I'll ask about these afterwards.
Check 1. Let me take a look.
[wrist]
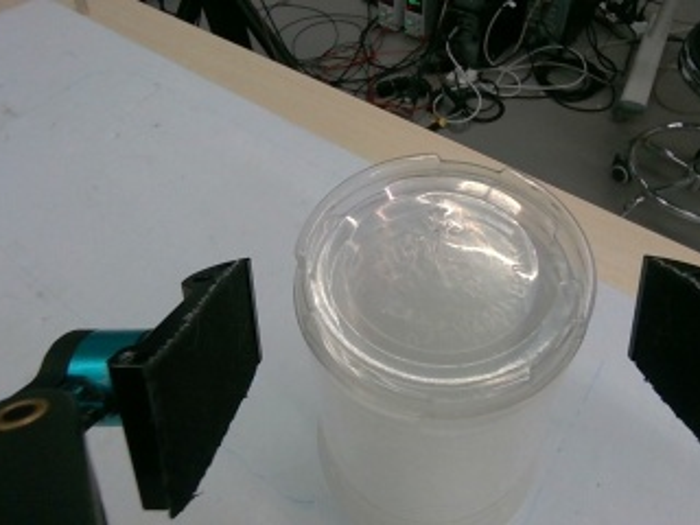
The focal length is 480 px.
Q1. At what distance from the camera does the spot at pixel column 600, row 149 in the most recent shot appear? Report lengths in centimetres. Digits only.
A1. 130.2

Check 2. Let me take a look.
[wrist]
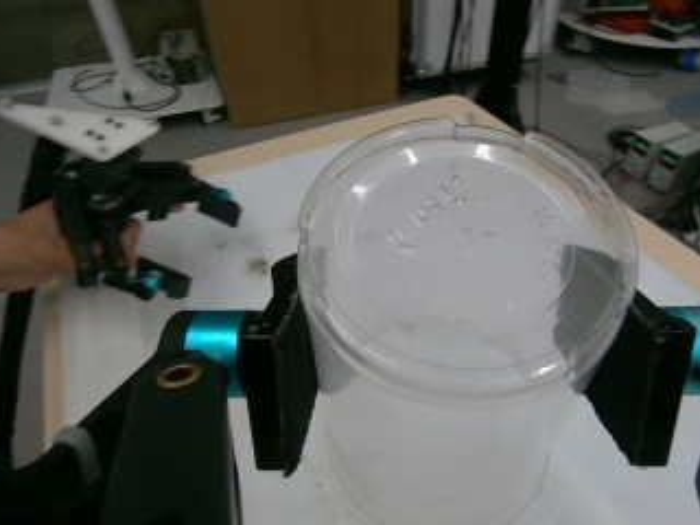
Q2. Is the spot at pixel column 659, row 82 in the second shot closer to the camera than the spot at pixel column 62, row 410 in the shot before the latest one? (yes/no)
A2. no

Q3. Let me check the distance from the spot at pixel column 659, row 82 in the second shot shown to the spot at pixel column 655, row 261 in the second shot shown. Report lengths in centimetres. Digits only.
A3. 235.6

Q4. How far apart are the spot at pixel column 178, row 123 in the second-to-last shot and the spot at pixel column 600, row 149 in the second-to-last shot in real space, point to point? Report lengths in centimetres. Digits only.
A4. 126.2

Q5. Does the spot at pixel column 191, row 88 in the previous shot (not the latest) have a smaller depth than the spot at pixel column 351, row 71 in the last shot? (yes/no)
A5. yes

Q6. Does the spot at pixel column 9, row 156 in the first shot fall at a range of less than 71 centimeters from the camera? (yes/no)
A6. yes

